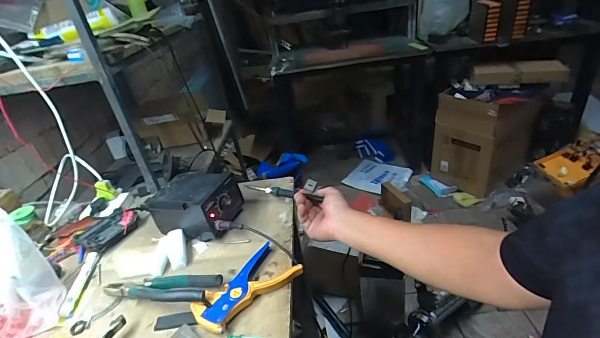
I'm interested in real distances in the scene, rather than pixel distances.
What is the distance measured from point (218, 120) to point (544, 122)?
5.139 feet

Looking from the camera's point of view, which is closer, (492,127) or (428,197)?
(492,127)

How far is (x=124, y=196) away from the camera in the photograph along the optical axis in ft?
2.60

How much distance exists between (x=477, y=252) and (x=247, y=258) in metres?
0.36

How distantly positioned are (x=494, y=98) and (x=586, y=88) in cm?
63.3

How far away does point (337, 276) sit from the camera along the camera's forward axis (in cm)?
126.4

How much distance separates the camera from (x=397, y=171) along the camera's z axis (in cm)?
192.4

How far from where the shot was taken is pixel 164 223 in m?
0.66

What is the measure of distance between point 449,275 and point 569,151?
1456 millimetres

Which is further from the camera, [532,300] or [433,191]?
[433,191]

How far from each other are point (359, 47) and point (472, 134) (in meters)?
0.67

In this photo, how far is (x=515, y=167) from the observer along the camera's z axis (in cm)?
175.7

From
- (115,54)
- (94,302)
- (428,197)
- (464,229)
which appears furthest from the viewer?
(428,197)

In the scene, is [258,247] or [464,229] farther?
[258,247]

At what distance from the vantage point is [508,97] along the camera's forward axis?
1.47 meters

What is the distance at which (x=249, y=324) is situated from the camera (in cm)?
48.5

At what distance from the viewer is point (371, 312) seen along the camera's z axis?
1.09 meters

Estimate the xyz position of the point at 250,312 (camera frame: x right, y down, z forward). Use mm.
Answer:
(-73, 211, 500)

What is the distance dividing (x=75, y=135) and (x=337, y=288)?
44.14 inches

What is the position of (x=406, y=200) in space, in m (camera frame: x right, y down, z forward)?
(0.497, 0.145, 1.589)

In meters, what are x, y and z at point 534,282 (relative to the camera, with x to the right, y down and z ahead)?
(0.249, 0.120, 0.362)

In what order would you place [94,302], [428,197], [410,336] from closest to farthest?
[94,302] → [410,336] → [428,197]

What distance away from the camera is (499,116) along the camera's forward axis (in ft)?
4.71
